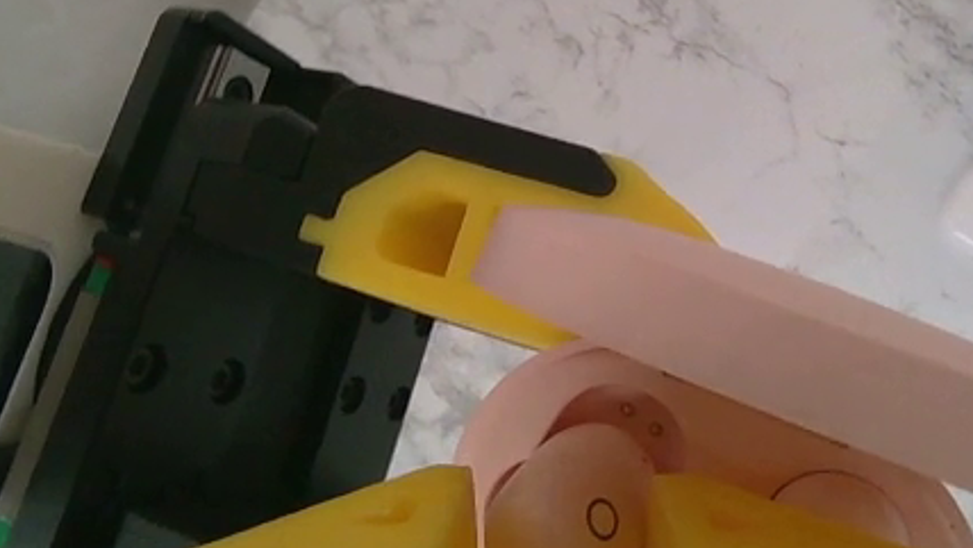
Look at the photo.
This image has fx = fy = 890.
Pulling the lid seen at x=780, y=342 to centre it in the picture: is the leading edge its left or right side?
left
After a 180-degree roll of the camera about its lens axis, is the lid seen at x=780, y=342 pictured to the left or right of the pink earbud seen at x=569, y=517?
left
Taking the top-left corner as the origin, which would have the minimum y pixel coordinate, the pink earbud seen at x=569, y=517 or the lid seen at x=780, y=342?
the lid
